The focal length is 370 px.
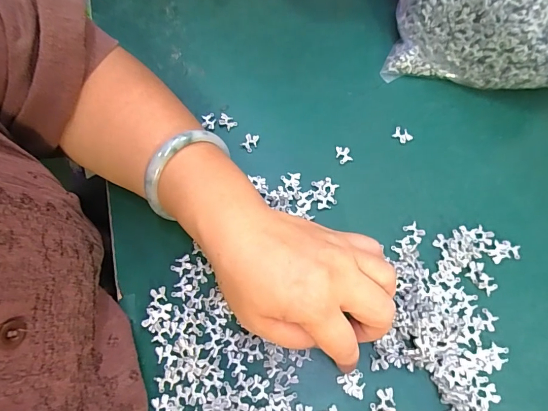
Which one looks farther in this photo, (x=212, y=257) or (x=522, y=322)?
(x=522, y=322)

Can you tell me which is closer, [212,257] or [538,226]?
[212,257]

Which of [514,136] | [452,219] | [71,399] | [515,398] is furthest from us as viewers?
[514,136]

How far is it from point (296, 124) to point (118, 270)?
19.0 cm

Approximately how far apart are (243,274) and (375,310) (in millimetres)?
78

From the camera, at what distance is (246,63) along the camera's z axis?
1.146 feet

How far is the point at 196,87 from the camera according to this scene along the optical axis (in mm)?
339

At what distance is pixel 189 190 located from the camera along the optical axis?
0.743 feet

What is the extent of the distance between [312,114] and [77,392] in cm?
26.6

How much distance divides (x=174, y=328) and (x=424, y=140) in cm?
25.4

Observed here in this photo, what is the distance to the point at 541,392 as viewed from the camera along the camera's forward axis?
0.24 meters

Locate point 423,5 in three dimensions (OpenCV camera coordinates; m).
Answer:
(0.123, -0.165, 0.305)

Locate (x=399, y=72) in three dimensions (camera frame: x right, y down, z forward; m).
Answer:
(0.115, -0.123, 0.341)

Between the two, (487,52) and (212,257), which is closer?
(212,257)

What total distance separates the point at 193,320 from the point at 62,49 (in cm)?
19.7

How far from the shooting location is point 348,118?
0.33 metres

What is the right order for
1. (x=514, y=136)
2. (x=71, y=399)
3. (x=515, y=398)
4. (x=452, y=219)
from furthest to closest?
(x=514, y=136), (x=452, y=219), (x=515, y=398), (x=71, y=399)

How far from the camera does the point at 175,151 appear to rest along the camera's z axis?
236 millimetres

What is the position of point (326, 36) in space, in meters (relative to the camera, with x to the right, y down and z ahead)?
(0.051, -0.167, 0.364)

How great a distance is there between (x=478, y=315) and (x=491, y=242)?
0.186ft

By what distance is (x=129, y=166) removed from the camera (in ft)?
0.83

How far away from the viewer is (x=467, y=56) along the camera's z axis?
1.000 ft

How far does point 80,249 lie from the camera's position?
0.23m
